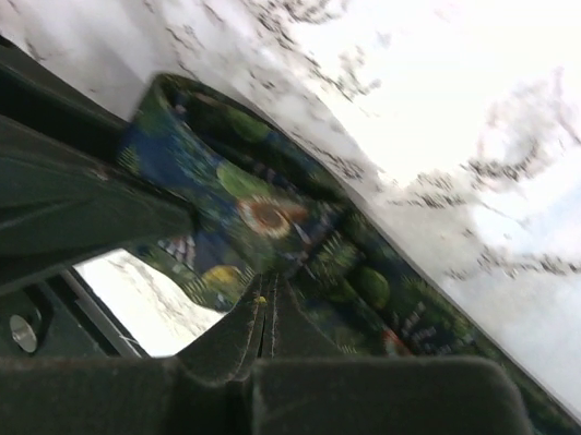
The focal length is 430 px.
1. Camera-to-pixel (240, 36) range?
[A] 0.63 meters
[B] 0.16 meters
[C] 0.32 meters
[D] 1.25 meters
B
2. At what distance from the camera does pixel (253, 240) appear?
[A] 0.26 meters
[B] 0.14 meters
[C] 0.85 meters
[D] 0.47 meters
B
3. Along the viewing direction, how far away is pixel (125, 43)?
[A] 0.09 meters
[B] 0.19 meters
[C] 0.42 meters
B
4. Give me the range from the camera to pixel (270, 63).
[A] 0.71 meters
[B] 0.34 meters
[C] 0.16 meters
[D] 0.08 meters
C
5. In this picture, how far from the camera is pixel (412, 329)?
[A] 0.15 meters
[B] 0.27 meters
A
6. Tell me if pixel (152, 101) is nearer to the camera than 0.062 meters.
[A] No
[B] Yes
A
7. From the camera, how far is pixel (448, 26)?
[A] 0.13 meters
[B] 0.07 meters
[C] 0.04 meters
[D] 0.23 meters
A
